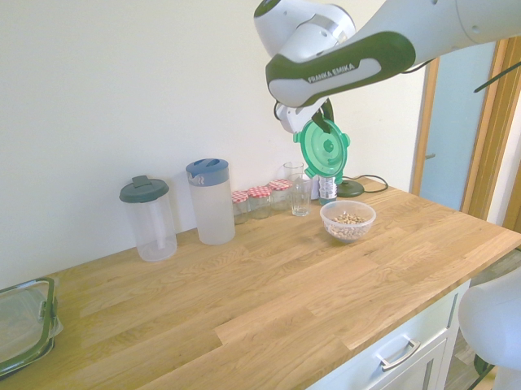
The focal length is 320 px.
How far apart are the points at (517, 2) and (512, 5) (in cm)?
0.4
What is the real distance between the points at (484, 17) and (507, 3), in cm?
2.2
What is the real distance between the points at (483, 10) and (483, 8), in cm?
0.3
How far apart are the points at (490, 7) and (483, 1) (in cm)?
1.0
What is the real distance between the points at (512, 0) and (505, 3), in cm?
0.6
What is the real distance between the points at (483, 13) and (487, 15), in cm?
0.4
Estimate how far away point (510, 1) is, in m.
0.321
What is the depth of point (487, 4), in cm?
33.4
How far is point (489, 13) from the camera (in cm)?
33.9
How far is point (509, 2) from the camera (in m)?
0.323
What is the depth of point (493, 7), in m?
0.333
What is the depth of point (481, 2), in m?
0.337
